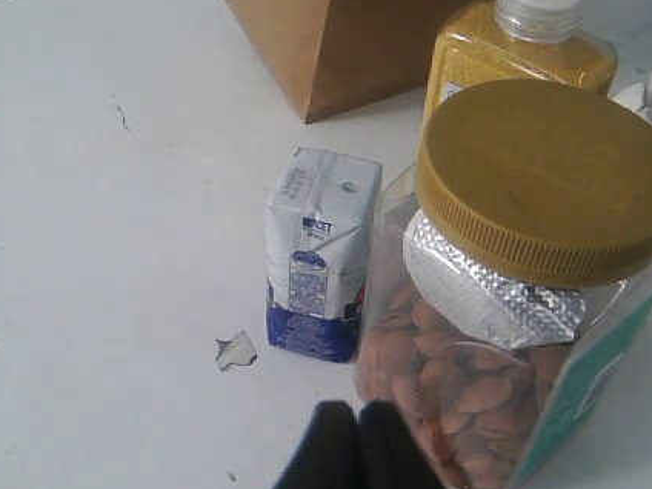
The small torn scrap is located 27.0 cm from the end effector's fingertips.
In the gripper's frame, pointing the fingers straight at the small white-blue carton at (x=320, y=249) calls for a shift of 1.3 cm left and 4.1 cm down.
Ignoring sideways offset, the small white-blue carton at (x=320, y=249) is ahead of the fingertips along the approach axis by 20.6 cm.
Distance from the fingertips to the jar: 14.0 cm.
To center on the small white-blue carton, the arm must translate left.
